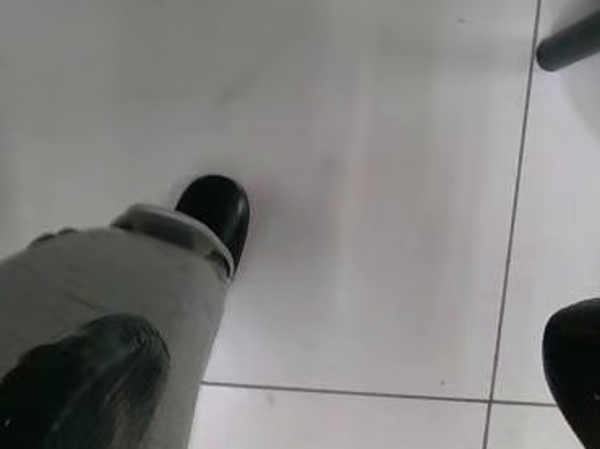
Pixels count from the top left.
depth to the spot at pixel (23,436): 64 millimetres
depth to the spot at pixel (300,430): 602 millimetres
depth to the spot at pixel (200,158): 576 millimetres
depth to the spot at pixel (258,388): 598 millimetres
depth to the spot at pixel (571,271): 595 millimetres
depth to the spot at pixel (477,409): 608 millimetres
